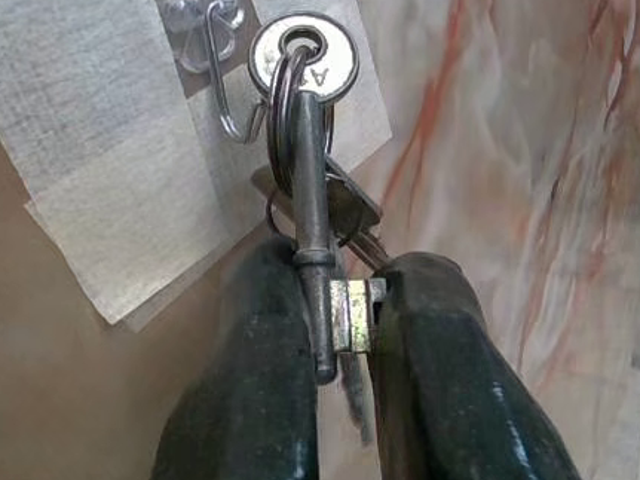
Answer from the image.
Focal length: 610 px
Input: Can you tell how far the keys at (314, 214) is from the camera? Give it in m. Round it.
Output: 0.10 meters
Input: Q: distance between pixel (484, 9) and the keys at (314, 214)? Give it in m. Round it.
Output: 0.16 meters
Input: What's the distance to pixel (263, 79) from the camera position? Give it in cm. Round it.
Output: 12 centimeters
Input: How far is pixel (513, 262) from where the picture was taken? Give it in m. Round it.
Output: 0.32 meters
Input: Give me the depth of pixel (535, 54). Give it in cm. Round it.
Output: 28 centimeters
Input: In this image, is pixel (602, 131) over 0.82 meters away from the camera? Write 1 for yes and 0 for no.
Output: 0
